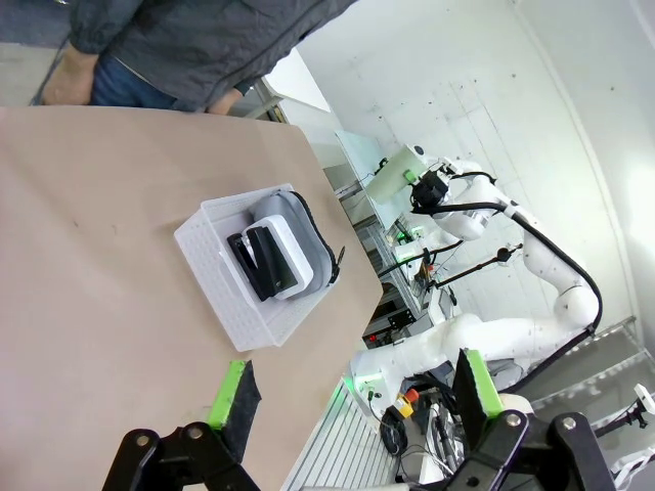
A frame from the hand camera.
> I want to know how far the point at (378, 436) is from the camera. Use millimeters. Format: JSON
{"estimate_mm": 995}
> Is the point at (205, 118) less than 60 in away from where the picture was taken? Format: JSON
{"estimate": true}
